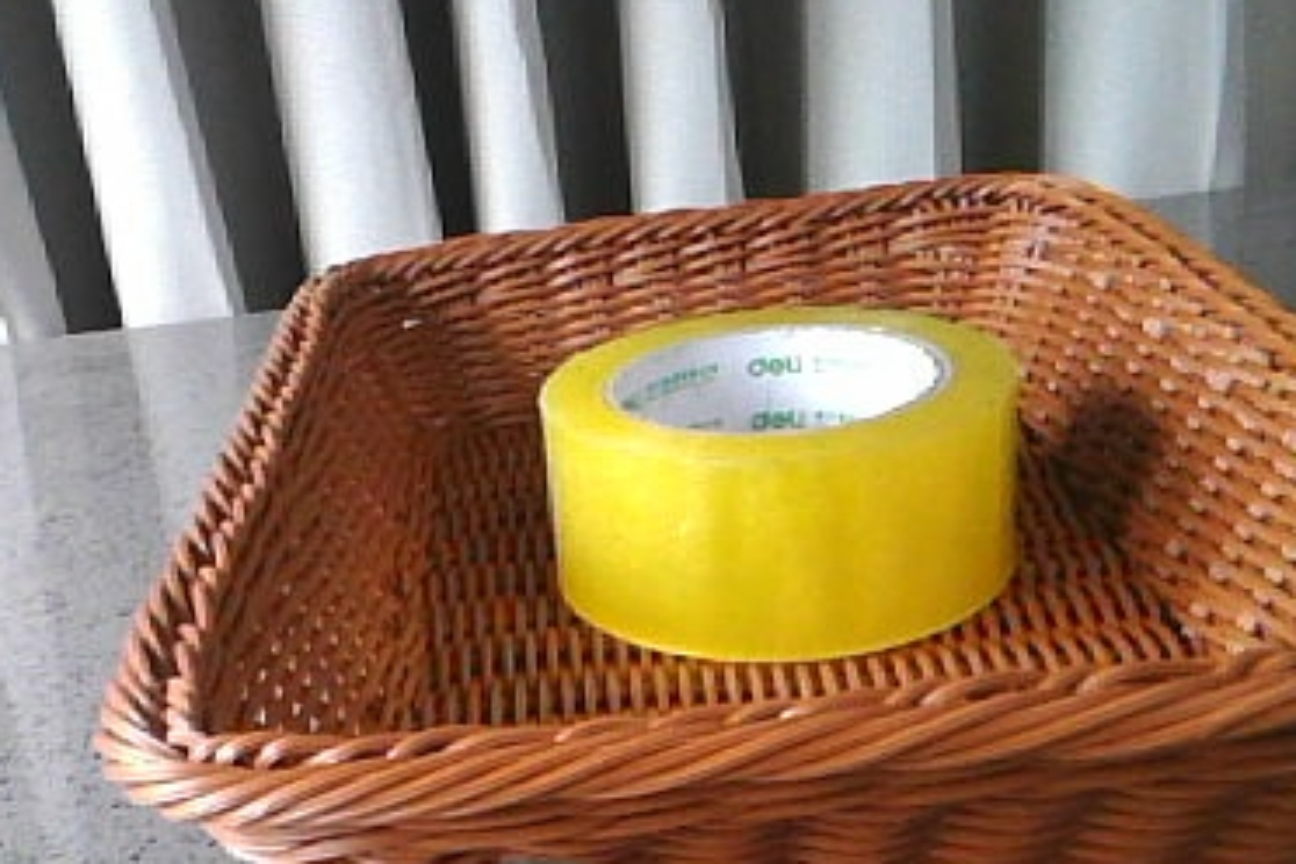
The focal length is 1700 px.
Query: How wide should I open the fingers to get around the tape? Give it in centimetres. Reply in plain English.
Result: The tape measures 10.8 cm across.
